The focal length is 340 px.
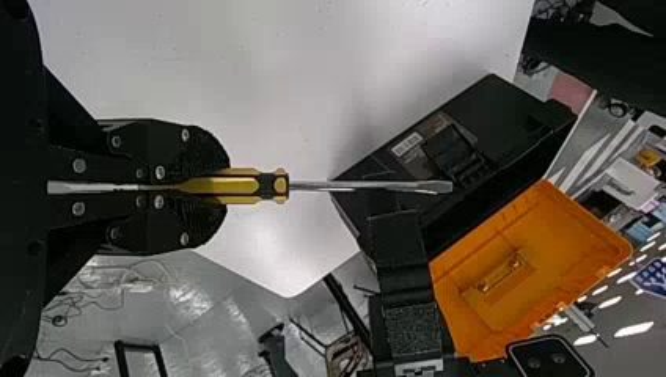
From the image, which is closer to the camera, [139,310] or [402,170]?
[402,170]

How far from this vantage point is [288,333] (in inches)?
123.08

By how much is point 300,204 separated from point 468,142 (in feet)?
0.851

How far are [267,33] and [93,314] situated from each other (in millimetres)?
1808

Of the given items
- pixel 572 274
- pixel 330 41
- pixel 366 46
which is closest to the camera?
pixel 330 41

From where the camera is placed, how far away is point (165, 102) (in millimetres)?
296

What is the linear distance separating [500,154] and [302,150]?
0.266m

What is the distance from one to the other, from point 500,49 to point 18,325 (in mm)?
600

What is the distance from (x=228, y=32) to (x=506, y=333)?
56.7 centimetres

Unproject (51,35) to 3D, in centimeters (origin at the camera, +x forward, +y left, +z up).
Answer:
(22.2, 18.5, 10.0)

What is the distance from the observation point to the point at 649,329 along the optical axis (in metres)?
4.694

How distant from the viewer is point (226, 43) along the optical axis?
28.8 centimetres

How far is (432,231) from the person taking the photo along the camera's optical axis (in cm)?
62.4

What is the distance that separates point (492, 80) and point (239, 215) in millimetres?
439

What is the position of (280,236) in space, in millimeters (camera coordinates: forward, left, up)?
(554, 86, -80)

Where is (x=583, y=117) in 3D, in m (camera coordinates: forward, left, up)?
(3.693, -2.739, 0.767)

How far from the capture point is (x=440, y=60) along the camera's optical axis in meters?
0.460

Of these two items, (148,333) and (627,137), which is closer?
(148,333)

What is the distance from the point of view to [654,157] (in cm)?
670.6

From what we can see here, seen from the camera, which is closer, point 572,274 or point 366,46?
point 366,46

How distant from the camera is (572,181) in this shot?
590.0 centimetres

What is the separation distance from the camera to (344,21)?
336 millimetres

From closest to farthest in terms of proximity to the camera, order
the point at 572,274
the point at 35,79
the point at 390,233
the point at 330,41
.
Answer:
the point at 35,79 → the point at 390,233 → the point at 330,41 → the point at 572,274
